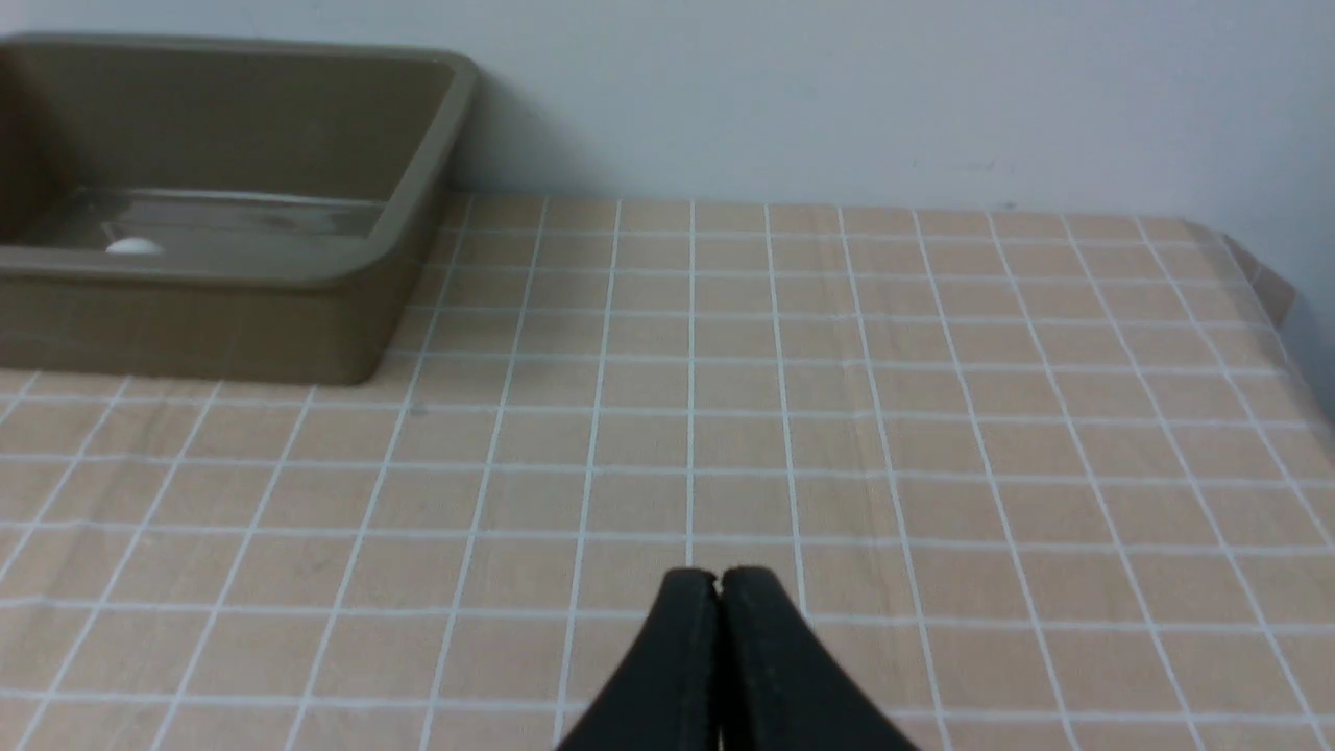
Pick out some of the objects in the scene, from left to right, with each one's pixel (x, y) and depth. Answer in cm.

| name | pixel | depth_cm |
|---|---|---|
| small white object | [129, 245] | 56.6 |
| brown storage bin | [209, 209] | 60.2 |

